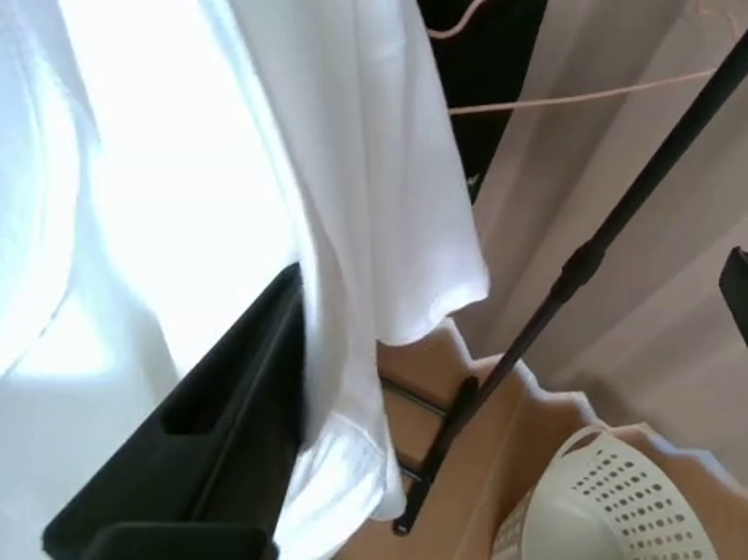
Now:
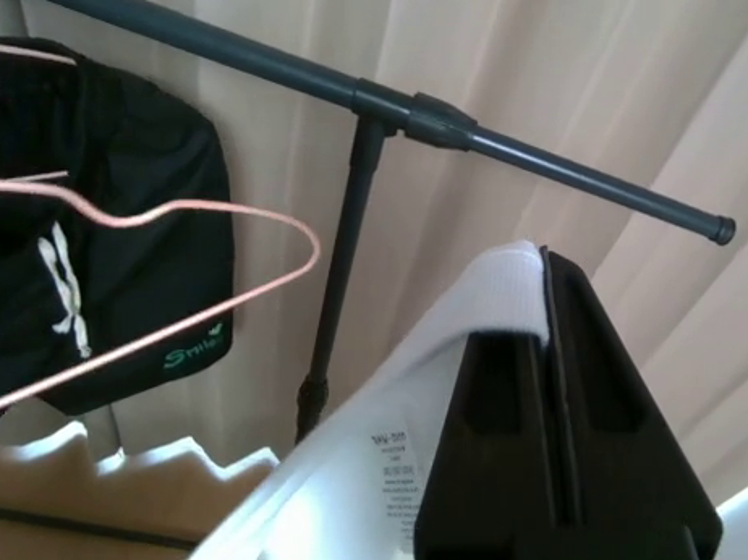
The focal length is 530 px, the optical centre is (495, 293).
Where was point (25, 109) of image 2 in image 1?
out of view
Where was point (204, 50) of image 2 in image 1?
out of view
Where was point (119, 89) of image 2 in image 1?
out of view
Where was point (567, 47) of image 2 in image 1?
out of view
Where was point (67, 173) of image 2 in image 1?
out of view
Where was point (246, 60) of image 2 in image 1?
out of view
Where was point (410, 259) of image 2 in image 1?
hidden
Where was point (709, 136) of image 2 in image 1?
out of view
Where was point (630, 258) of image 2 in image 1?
out of view
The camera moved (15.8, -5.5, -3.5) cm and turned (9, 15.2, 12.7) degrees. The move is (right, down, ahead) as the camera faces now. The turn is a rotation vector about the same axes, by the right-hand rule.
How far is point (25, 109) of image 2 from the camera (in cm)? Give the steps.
In image 1: out of view, so can't triangulate
Estimated depth ≈ 46.5 cm
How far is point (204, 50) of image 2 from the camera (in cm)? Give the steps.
In image 1: out of view, so can't triangulate
Estimated depth ≈ 36.0 cm
